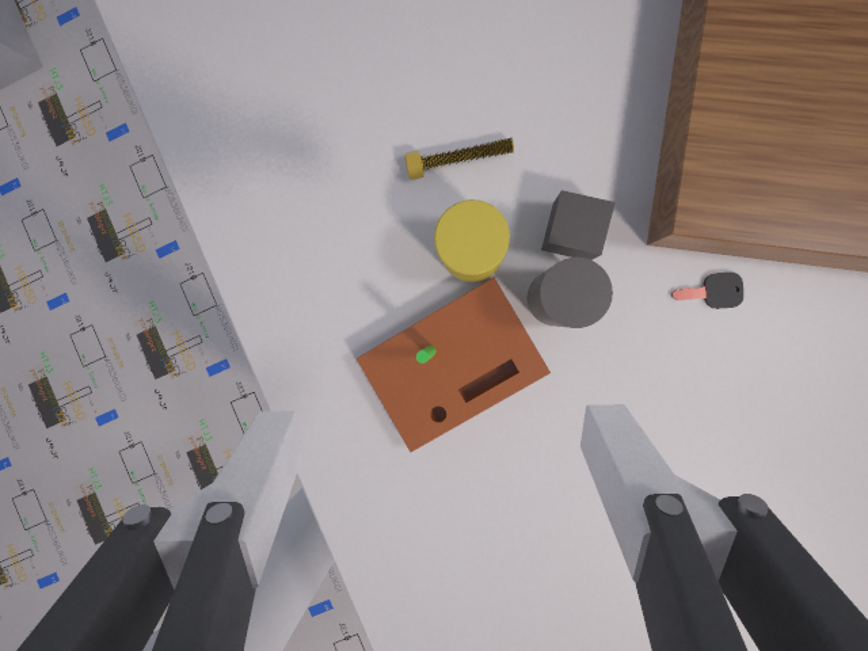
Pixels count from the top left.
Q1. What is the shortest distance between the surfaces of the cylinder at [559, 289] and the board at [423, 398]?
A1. 1 centimetre

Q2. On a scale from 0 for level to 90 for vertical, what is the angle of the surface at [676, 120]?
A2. 90°

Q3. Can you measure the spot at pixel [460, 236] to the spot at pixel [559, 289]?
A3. 6 centimetres

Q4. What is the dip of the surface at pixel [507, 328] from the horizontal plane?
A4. 0°

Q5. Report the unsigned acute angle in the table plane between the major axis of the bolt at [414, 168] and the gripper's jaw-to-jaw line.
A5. 9°

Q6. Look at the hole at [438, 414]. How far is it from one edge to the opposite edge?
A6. 1 centimetre

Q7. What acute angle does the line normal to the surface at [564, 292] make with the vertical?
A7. 0°

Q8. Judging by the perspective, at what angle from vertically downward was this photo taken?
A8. 5°

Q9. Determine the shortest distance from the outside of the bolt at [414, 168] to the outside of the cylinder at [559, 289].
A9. 8 centimetres

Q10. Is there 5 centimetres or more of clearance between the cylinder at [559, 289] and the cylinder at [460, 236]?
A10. no

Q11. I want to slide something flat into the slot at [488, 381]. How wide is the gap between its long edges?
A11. 1 centimetre

